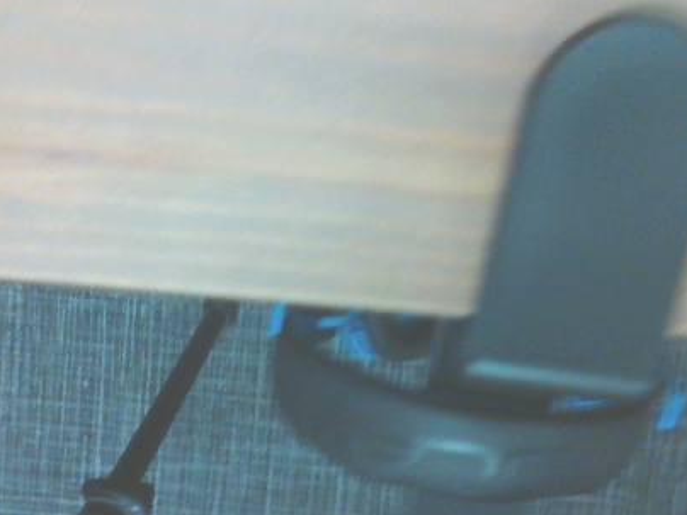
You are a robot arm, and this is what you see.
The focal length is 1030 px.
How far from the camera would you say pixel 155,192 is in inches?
Roughly 8 inches.
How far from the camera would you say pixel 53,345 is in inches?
Roughly 38 inches.
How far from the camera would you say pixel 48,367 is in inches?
Roughly 38 inches.
